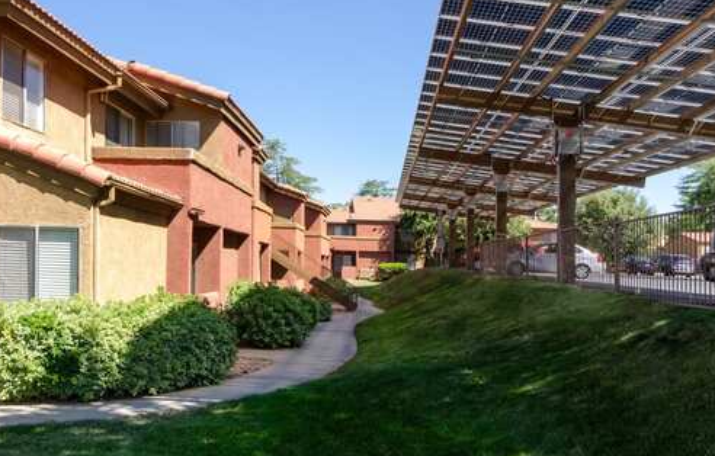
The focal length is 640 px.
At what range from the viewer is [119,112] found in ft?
53.0

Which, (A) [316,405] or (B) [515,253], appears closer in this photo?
(A) [316,405]

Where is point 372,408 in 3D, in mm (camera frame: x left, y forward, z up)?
(-207, 8936, -2478)

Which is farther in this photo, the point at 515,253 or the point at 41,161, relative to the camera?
the point at 515,253

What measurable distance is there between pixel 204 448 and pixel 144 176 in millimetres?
8650

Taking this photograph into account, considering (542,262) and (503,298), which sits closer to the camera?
(503,298)

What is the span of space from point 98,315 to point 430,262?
170 ft

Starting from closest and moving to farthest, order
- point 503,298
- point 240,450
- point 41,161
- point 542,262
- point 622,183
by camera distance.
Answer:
point 240,450 < point 41,161 < point 503,298 < point 542,262 < point 622,183

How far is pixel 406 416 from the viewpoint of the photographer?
8500 millimetres

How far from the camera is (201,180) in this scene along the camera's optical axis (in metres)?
15.3

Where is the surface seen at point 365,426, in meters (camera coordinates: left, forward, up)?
(-0.10, 8.21, -2.49)

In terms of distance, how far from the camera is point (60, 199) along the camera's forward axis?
36.4 feet

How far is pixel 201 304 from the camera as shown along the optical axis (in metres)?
13.2

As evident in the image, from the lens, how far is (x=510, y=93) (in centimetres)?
1767

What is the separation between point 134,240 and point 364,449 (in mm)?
7465

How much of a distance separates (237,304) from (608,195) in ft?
209

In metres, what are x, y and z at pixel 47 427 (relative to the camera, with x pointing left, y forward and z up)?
(3.78, 7.84, -2.43)

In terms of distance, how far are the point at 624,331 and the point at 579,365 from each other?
99cm

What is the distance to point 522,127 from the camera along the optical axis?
21.1 m

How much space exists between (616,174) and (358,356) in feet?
62.5

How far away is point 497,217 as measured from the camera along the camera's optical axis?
95.1 feet

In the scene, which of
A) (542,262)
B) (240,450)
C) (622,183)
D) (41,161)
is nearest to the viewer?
(240,450)

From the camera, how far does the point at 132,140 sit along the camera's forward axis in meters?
17.0
